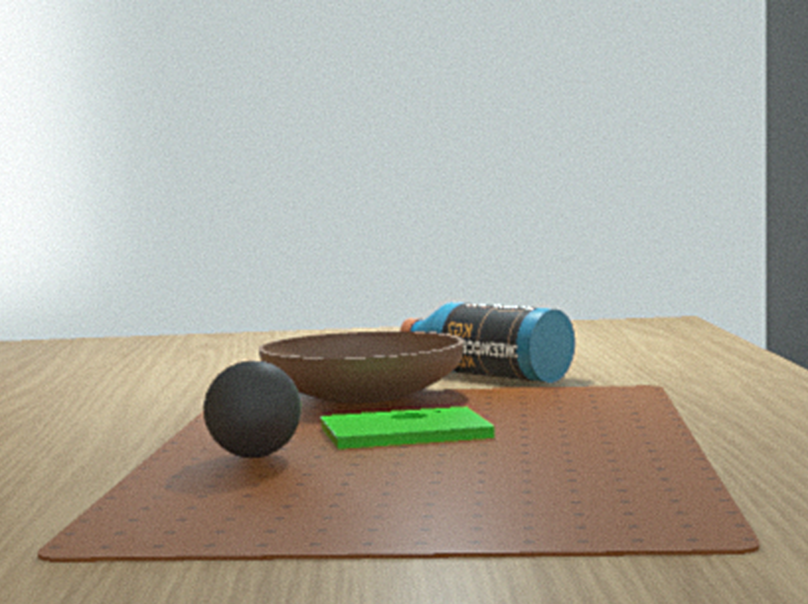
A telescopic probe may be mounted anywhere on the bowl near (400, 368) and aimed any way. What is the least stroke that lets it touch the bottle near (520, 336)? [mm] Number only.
38
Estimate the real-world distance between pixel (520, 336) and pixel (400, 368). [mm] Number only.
160
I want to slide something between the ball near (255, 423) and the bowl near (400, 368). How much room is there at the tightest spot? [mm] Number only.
132
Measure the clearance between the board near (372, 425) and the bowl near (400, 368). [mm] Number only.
54
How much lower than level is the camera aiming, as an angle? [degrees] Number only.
6
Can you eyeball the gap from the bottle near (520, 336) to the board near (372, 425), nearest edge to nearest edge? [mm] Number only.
165
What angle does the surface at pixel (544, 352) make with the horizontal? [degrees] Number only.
90
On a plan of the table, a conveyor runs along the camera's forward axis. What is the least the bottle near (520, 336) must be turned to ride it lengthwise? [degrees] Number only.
46
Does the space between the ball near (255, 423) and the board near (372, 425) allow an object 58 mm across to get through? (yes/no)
No.
